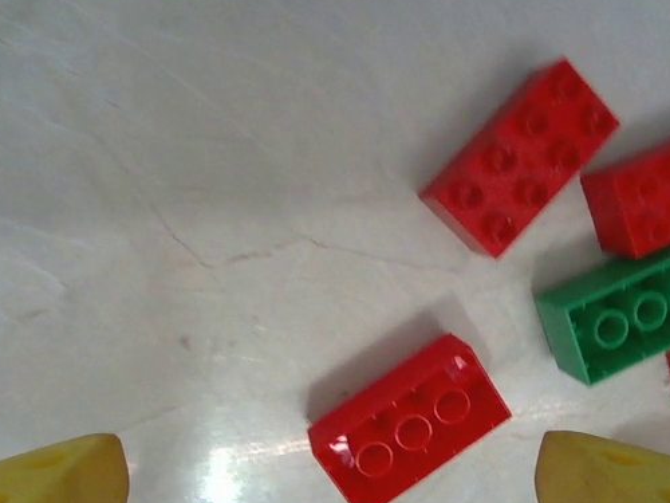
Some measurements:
The distance between the lens and the red oblong brick at pixel 408,425 is 18.3 centimetres.
Seen from the camera, the spot at 239,42 lies at a depth of 17.6 centimetres.
The image puts the spot at 322,220 at a depth of 18.7 centimetres.
The distance from the camera to the spot at 259,258 is 18.5 centimetres.
Measured from the camera, the spot at 115,411 is 18.2 centimetres away.
The image puts the spot at 399,282 at a depth of 19.4 centimetres.
The depth of the spot at 51,175 is 17.1 centimetres.
Going straight from the red oblong brick at pixel 408,425 to the spot at 259,258 covers 7.8 centimetres.
